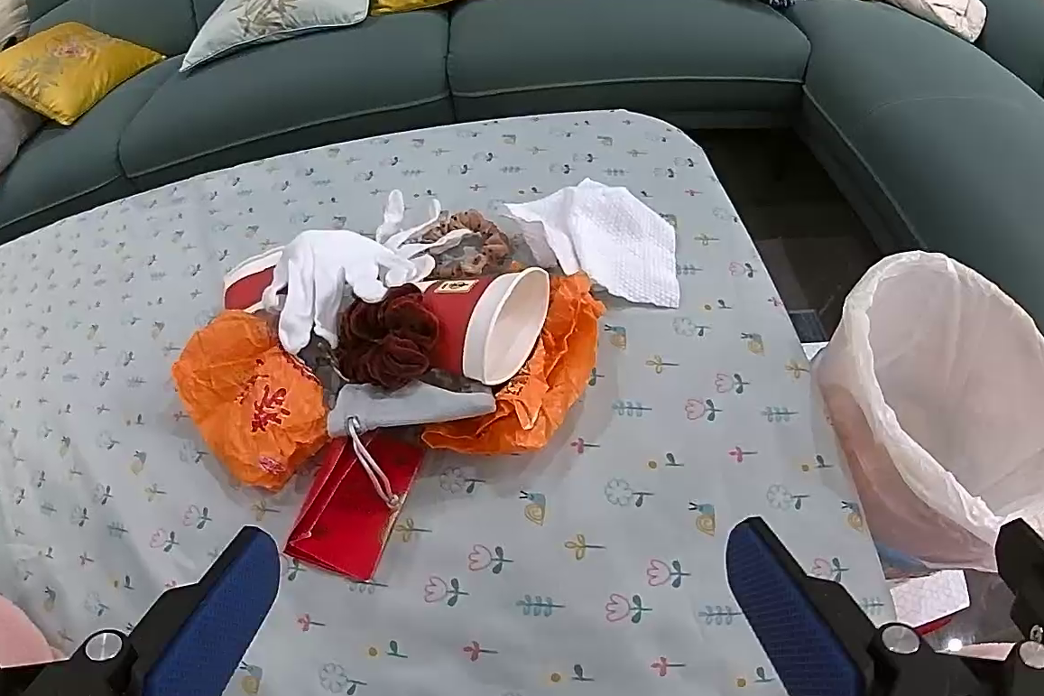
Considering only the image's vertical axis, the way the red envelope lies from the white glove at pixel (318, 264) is down.
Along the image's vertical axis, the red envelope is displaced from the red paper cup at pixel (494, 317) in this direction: down.
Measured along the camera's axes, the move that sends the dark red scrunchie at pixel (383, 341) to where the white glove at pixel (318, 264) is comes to 5.7 cm left, 5.7 cm up and 3.8 cm forward.
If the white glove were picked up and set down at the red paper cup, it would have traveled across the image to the right.
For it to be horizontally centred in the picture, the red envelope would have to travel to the right.
